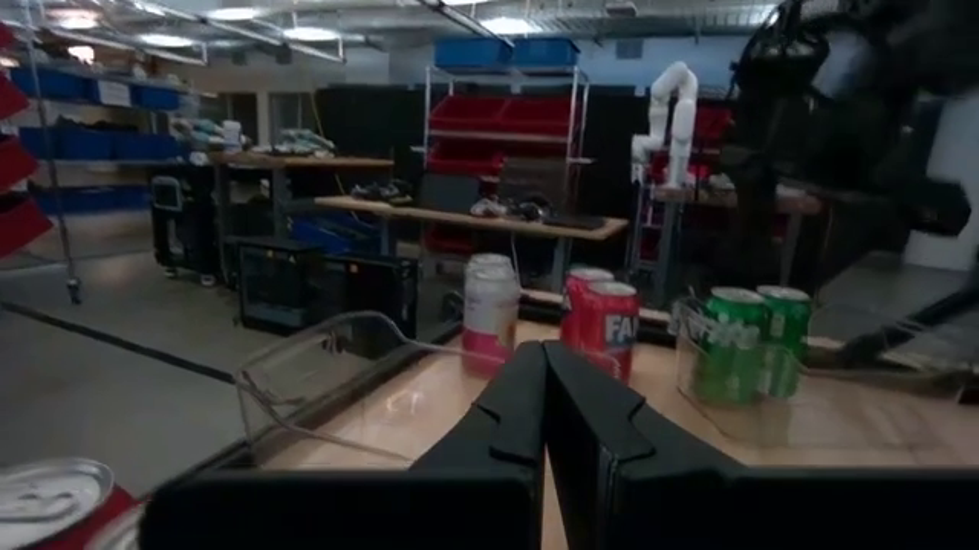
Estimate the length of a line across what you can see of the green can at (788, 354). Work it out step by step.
Physical size ~ 12.1 cm
Edge pixels: (783, 287), (792, 394)
Size in pixels = sqrt((792 - 783)**2 + (394 - 287)**2) = 107 px
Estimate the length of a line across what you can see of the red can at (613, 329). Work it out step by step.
Physical size ~ 6.3 cm
Edge pixels: (578, 325), (636, 333)
Size in pixels = sqrt((636 - 578)**2 + (333 - 325)**2) = 59 px
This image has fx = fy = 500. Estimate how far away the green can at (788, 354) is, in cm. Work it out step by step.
Distance = focal length * physical size / size in pixels = 500 * 12.1 / 107 = 56.5 cm
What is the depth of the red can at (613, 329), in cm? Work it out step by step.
Distance = focal length * physical size / size in pixels = 500 * 6.3 / 59 = 53.4 cm
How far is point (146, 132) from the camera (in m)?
4.252
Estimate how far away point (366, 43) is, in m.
4.764
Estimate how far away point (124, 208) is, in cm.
427.1
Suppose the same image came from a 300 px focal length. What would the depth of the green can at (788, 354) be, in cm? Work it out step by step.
Distance = focal length * physical size / size in pixels = 300 * 12.1 / 107 = 33.9 cm
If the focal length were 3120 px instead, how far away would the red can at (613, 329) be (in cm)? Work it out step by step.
Distance = focal length * physical size / size in pixels = 3120 * 6.3 / 59 = 333.2 cm
